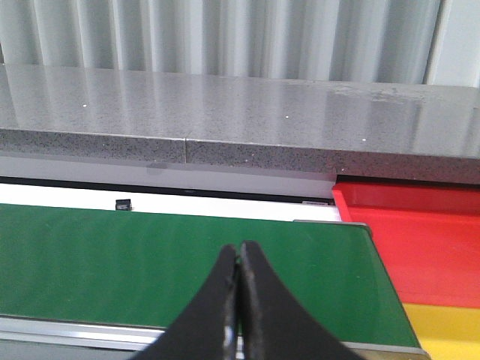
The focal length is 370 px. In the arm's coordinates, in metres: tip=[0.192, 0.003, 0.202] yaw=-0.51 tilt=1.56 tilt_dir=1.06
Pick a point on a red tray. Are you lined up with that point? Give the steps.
Red tray: at (420, 240)
Where the gripper would land if it went straight down: below the image
Error right in the image ≈ 0.230 m
Error up in the image ≈ 0.327 m
Image right, in the arm's axes = (cos(yaw), sin(yaw)) = (cos(-0.51), sin(-0.51)) = (0.873, -0.488)
Image up, in the arm's axes = (-sin(yaw), cos(yaw)) = (0.488, 0.873)
Move = error right × image right + error up × image up = 0.230 × (0.873, -0.488) + 0.327 × (0.488, 0.873) = (0.360, 0.173) m
Goal = tip + move = (0.192, 0.003) + (0.360, 0.173) = (0.552, 0.176) m
Length of the move = √(0.360² + 0.173²) = 0.399 m
Lined up (within 0.02 m)? 0.399 ≥ 0.02, so no
